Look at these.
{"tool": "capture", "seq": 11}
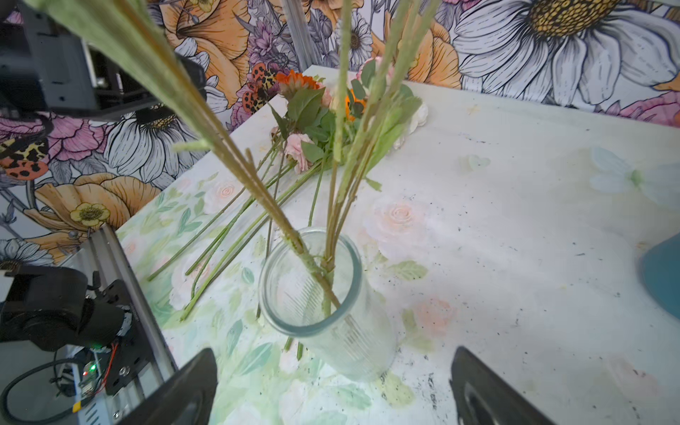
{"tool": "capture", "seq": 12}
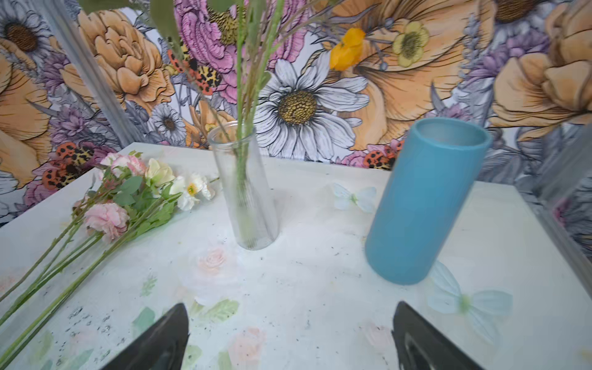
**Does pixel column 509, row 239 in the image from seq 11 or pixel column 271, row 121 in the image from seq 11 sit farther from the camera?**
Pixel column 271, row 121 in the image from seq 11.

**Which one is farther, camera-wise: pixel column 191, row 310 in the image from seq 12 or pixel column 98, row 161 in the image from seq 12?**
Pixel column 98, row 161 in the image from seq 12.

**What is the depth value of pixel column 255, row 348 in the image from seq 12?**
Around 278 mm.

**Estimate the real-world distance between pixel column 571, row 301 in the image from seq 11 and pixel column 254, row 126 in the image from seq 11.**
Around 701 mm.

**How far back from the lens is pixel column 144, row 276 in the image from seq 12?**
Around 364 mm.

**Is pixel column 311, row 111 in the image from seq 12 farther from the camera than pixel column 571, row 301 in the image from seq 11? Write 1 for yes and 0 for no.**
1

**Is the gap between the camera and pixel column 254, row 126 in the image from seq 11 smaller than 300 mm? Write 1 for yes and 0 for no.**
0

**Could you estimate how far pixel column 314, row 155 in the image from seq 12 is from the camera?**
Around 597 mm.

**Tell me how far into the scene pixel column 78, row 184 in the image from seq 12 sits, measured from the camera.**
Around 579 mm.

